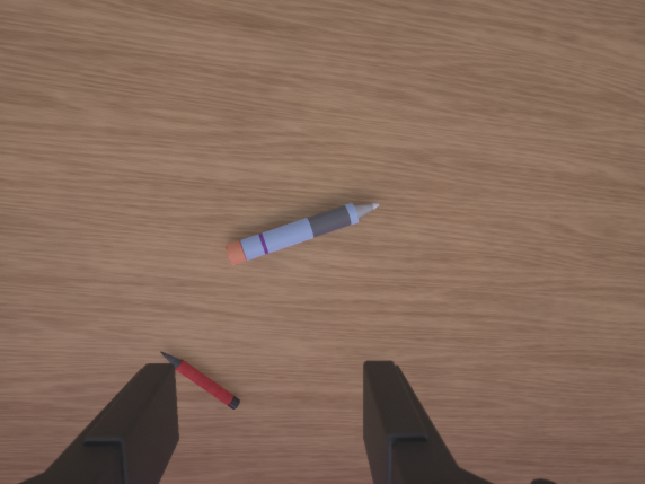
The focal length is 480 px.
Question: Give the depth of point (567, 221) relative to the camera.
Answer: 0.459 meters

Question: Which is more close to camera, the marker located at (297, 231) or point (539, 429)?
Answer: the marker located at (297, 231)

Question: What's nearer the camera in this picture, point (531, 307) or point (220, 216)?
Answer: point (220, 216)

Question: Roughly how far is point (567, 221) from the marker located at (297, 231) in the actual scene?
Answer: 0.260 meters

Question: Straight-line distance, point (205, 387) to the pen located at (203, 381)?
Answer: 0.006 meters

